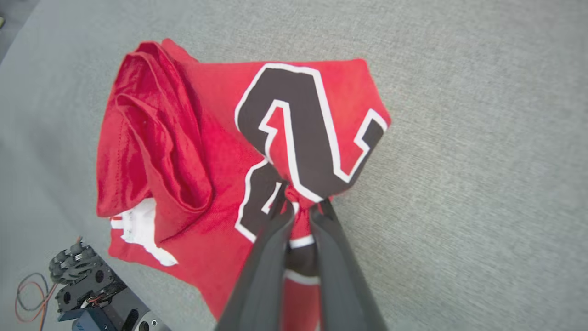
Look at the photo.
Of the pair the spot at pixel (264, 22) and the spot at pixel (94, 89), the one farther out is the spot at pixel (94, 89).
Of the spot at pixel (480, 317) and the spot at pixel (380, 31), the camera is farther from the spot at pixel (380, 31).
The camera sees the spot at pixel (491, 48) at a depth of 0.154 meters.
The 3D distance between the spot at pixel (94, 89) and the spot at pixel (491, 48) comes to 0.388 meters.
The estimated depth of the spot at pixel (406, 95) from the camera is 0.160 meters.
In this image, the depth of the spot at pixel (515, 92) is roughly 0.144 meters.
